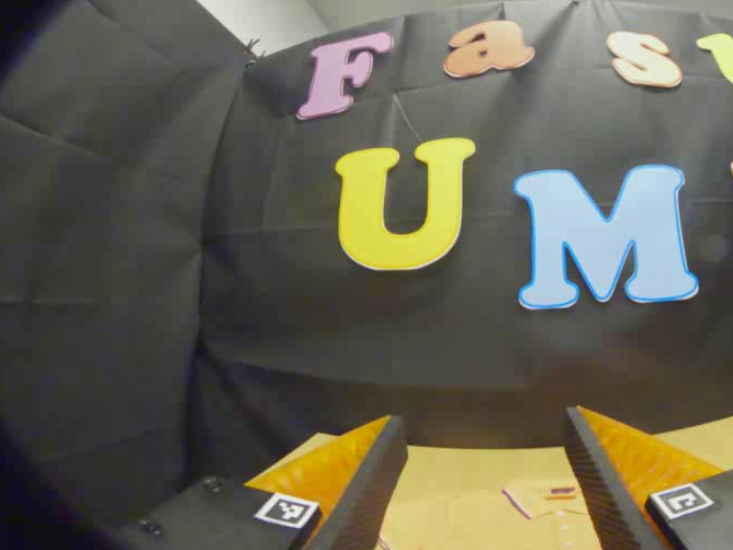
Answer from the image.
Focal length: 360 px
How far is point <523, 389> from where the picture was taken in meters?
Point <523, 389> is at a depth of 0.65 meters.

Depth-wise, point <342, 51> or point <406, 257>: which comes first?
Between point <406, 257> and point <342, 51>, the nearer to the camera turns out to be point <406, 257>.

Please tell me the depth of point <423, 407> as seen from the camera. Answer in meters.
The range from the camera to point <423, 407> is 0.73 meters.

Point <503, 176>: less than 0.4 meters from camera? (Y/N)
N

what depth is point <723, 125> at
Answer in meters.
The distance between the lens and point <723, 125> is 0.40 meters.

Estimate depth: point <450, 201>. Answer in meters.
The depth at point <450, 201> is 0.72 meters.

